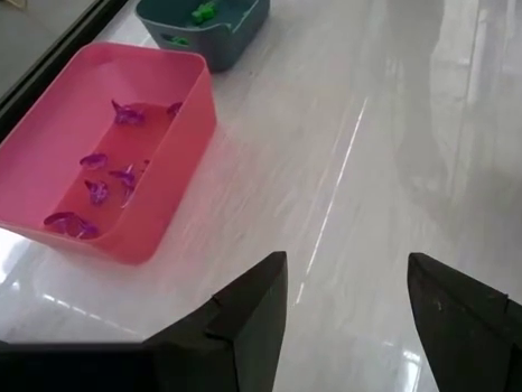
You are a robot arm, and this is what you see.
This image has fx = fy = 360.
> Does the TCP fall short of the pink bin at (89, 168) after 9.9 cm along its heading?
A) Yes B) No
A)
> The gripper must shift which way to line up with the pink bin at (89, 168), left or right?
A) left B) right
A)
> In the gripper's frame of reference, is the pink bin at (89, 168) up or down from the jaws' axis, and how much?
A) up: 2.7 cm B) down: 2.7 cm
B)
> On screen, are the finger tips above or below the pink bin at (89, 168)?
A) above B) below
B)
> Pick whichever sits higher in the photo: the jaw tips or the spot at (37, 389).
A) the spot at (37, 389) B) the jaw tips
B)
